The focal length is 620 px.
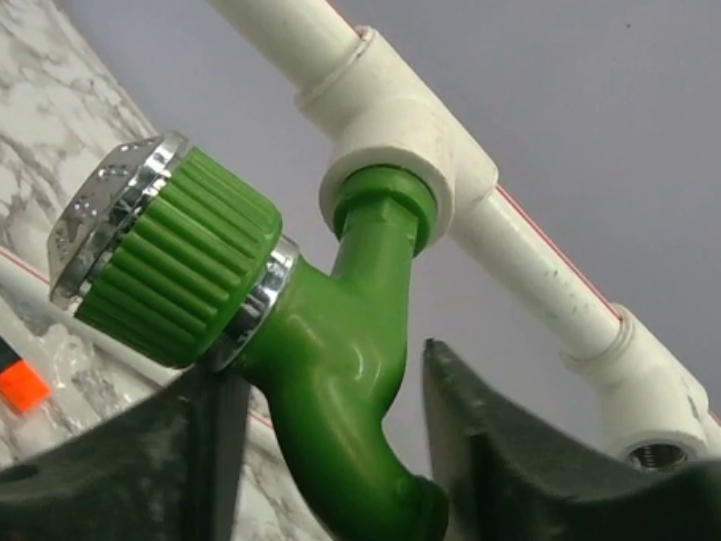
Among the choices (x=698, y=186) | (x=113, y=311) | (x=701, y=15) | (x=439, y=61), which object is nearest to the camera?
(x=113, y=311)

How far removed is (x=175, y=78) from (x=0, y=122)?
0.23 m

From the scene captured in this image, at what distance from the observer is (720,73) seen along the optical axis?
22.07 inches

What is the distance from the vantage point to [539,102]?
62.8cm

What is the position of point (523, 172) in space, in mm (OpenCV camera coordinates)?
(171, -103, 652)

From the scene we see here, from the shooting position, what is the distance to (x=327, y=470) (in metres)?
0.11

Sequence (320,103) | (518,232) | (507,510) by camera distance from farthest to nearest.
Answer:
1. (518,232)
2. (320,103)
3. (507,510)

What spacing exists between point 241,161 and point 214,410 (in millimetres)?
682

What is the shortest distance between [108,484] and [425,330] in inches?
26.56

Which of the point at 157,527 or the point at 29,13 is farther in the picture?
the point at 29,13

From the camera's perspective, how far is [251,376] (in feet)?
0.40

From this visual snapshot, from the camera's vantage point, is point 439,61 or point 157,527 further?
point 439,61

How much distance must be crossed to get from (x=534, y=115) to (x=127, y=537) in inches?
24.45

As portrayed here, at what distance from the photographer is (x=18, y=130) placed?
614 millimetres

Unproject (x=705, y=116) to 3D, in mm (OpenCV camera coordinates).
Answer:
(321, -143, 574)

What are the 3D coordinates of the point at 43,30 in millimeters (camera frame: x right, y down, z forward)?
(-382, -288, 742)

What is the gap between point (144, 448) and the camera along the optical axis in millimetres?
87

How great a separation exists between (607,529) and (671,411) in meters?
0.21

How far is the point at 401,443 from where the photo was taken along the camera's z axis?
0.79 meters

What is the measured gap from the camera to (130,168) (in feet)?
0.36

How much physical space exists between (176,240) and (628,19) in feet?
1.95

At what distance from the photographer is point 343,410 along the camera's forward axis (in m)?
0.12

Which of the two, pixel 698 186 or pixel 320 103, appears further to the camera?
pixel 698 186
